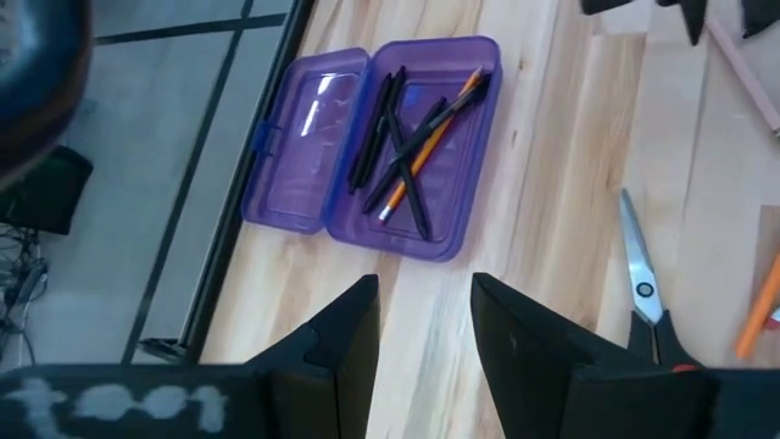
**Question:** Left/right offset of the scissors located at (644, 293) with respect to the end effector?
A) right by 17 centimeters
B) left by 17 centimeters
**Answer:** A) right by 17 centimeters

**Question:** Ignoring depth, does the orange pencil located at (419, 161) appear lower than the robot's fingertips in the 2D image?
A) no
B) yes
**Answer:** A) no

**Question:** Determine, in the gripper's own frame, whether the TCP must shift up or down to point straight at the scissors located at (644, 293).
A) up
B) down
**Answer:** B) down

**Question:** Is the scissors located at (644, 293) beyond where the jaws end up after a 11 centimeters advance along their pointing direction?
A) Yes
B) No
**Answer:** A) Yes

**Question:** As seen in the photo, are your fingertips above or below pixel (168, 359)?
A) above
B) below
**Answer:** A) above

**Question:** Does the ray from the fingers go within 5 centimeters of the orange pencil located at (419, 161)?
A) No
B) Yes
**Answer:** B) Yes

